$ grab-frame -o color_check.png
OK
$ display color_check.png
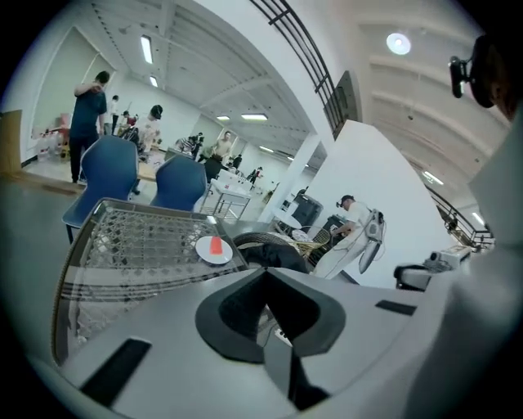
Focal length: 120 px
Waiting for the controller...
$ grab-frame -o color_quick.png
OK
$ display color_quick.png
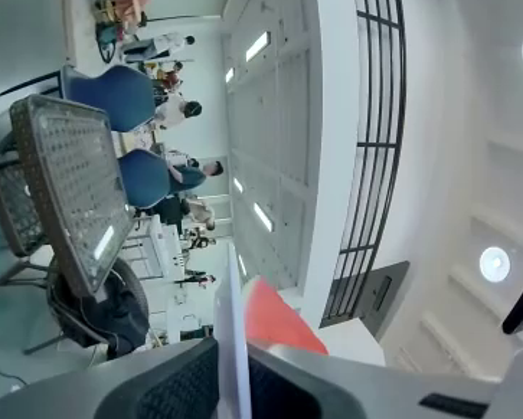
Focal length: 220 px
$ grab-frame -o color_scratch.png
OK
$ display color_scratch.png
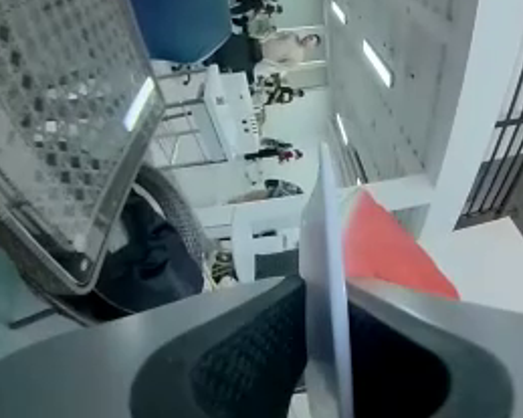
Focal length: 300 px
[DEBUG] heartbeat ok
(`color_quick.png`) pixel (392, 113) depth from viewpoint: 2.6 meters
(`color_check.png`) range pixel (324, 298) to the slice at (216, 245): 0.5 meters
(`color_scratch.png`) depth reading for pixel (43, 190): 0.4 meters
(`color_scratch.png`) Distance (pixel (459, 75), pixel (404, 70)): 1.7 meters
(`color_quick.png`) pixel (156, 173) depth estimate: 1.5 meters
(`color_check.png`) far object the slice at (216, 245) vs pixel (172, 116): pixel (172, 116)
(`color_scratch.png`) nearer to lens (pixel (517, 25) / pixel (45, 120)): pixel (45, 120)
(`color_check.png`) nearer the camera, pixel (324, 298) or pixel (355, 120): pixel (324, 298)
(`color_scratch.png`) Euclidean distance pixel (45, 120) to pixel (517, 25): 2.6 meters
